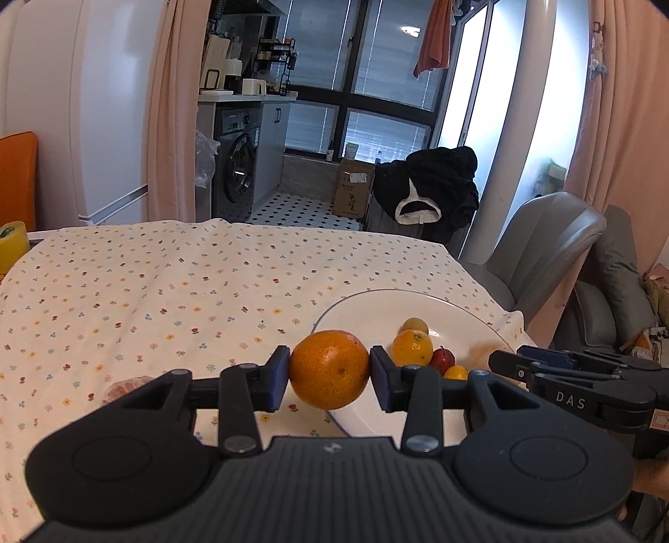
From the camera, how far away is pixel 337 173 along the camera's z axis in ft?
8.47

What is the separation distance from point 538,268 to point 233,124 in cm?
160.6

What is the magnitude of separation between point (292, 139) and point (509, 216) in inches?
82.73

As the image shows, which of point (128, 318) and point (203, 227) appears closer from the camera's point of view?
point (128, 318)

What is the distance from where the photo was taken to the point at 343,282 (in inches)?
15.44

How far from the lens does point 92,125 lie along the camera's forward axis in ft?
2.01

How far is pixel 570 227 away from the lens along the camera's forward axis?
789mm

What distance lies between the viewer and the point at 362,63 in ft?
7.13

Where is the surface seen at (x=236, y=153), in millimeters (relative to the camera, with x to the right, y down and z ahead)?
(-552, -726, 1633)

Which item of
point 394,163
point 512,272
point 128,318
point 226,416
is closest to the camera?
point 226,416

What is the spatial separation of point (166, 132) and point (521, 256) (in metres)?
1.43

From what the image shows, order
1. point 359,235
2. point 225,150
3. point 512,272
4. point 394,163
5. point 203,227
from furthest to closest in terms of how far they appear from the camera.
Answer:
1. point 225,150
2. point 394,163
3. point 512,272
4. point 359,235
5. point 203,227

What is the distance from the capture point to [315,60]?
2.24m

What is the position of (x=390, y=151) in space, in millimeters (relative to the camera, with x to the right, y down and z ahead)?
(525, -1139, 2583)

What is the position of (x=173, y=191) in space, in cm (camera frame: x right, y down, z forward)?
(-61.7, -34.4, 107.1)

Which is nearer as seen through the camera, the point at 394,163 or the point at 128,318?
the point at 128,318

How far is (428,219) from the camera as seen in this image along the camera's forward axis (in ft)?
3.73

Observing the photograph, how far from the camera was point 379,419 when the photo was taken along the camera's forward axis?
22.7 cm

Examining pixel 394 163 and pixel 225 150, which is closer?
pixel 394 163

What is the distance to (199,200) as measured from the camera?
1.41 m

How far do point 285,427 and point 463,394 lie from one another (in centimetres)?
16.2

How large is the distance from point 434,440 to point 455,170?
1256mm

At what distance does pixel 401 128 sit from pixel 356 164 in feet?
1.82
